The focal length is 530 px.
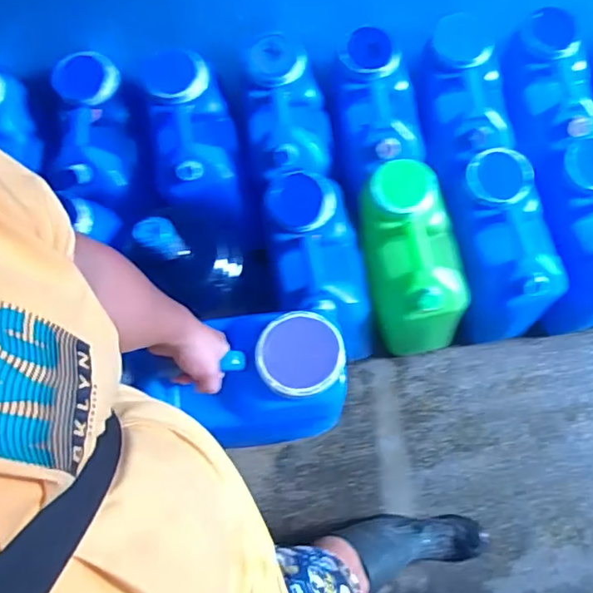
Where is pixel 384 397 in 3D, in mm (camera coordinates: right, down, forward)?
(228, 252, 1307)

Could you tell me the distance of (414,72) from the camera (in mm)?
1153

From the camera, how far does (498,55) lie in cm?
114.5

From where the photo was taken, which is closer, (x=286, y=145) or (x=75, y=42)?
(x=286, y=145)

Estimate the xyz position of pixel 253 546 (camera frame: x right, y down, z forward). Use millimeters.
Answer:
(-39, 256, 556)

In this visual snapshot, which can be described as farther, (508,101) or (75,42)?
(75,42)

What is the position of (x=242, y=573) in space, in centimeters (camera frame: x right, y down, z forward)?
(-4.5, 25.5, 50.1)

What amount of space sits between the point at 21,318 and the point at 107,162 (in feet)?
3.36

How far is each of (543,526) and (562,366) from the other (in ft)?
1.28

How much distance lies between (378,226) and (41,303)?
2.800 feet

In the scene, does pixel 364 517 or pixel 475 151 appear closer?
pixel 475 151

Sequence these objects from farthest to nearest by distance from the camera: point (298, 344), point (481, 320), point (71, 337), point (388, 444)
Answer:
point (388, 444) > point (481, 320) > point (298, 344) > point (71, 337)

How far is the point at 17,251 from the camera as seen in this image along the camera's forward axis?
0.27 metres

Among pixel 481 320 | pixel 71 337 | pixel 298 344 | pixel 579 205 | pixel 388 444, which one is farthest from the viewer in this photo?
pixel 388 444

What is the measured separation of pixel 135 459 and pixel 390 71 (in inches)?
40.18

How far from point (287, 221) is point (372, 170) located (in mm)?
210

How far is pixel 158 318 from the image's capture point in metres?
0.57

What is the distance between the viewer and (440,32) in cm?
117.4

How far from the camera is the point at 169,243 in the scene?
1.02 metres

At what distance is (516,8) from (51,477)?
123.5 cm

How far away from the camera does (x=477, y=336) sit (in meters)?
1.27

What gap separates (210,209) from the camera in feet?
3.84

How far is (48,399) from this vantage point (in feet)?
0.88
